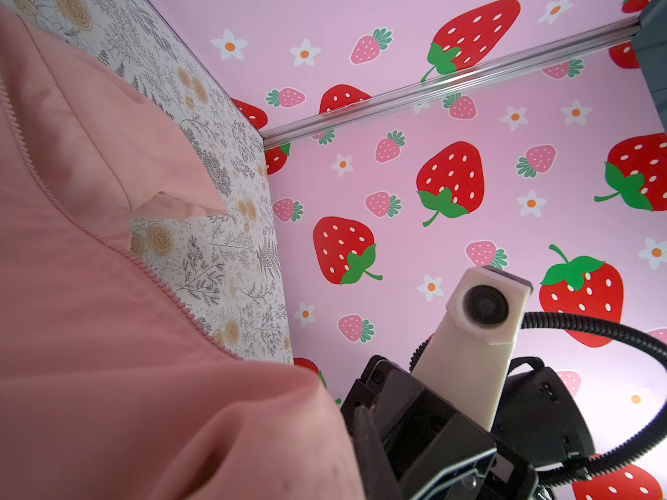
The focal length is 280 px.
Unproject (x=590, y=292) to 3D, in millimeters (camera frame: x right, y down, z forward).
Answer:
(580, 91, 610)

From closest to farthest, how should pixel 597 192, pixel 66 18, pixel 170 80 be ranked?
pixel 66 18
pixel 170 80
pixel 597 192

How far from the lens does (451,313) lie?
0.157 metres

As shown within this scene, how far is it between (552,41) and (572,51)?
0.055m

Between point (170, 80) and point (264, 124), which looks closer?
point (170, 80)

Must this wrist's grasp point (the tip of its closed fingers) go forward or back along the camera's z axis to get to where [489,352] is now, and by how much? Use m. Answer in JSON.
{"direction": "forward", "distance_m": 0.053}

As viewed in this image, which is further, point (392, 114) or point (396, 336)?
point (392, 114)

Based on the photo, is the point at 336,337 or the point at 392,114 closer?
the point at 336,337

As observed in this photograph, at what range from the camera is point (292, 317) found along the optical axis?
0.764 m

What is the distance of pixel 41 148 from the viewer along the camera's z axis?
0.682 ft

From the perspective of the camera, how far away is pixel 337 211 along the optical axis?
0.775 metres

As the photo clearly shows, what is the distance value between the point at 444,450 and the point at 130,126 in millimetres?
332

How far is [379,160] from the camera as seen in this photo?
0.768 metres

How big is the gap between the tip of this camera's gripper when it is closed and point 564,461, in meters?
0.190

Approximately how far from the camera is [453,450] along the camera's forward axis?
0.367 ft

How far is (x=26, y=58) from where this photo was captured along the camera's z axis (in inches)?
8.30

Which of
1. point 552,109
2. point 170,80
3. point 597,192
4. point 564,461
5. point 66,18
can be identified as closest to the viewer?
point 564,461

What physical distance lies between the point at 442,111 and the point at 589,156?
356 millimetres

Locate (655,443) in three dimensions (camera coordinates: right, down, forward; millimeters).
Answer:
(195, 109, 159)

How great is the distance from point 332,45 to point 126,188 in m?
0.524

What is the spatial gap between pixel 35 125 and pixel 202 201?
0.146 metres

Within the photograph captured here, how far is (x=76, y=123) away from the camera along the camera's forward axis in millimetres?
225

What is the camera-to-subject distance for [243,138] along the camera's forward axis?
659 millimetres

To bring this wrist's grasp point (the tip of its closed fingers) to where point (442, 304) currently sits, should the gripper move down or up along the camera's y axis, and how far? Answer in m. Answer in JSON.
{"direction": "down", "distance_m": 0.074}

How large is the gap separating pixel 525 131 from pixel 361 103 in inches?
16.53

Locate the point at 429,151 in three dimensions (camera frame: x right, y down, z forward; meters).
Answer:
(0.252, -0.241, 0.741)

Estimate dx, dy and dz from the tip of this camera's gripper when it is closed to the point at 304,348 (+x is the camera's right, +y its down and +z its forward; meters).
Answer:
(-0.078, 0.195, 0.653)
